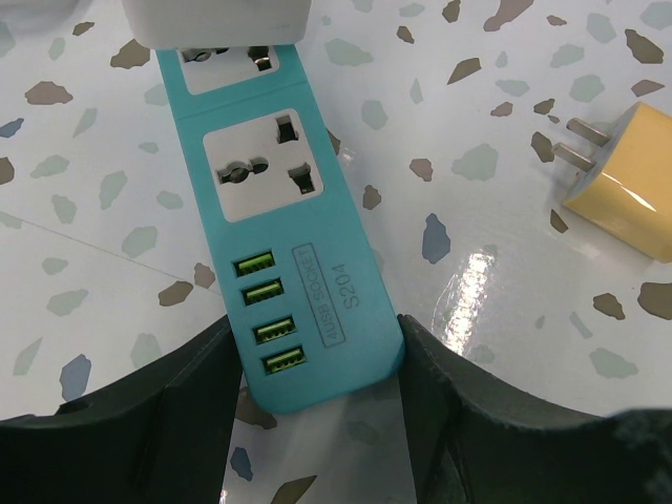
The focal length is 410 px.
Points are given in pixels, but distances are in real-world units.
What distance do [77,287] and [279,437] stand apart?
3.86 inches

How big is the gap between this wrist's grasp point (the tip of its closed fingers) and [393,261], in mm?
37

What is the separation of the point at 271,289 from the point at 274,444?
2.36 inches

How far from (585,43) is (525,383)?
14.9 cm

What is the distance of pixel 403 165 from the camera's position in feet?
0.55

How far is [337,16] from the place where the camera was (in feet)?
0.60

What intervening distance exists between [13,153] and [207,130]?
0.329 feet

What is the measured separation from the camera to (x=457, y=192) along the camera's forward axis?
16.5 centimetres

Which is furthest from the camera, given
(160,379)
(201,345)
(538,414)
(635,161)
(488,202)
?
(488,202)

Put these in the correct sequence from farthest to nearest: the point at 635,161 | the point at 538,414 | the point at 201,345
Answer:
the point at 635,161, the point at 201,345, the point at 538,414

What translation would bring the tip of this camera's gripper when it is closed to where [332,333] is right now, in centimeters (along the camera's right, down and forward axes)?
(0.5, -0.1, -2.6)

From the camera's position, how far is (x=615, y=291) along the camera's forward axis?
155 millimetres

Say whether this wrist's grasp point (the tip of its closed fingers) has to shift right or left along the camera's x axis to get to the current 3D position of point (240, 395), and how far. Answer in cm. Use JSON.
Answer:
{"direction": "left", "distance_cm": 2.9}

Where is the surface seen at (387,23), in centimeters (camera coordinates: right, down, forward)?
(2.0, -10.4, 18.3)

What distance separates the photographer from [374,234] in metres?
0.16

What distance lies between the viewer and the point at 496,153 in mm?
168

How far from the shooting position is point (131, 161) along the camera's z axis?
0.559ft

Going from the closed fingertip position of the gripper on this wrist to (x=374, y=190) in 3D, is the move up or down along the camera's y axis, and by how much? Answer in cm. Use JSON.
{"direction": "up", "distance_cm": 5.1}

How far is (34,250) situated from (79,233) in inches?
0.74

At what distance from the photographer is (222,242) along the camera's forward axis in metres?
0.13

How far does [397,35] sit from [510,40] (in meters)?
0.05

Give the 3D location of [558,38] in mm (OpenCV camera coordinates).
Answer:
(96, -96, 180)

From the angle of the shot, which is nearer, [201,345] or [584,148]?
[201,345]

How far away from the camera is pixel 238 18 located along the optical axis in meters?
0.12

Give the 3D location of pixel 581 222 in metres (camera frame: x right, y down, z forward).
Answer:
(0.095, -0.013, 0.161)

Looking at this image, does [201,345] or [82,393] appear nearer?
[201,345]

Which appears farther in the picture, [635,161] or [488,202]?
[488,202]
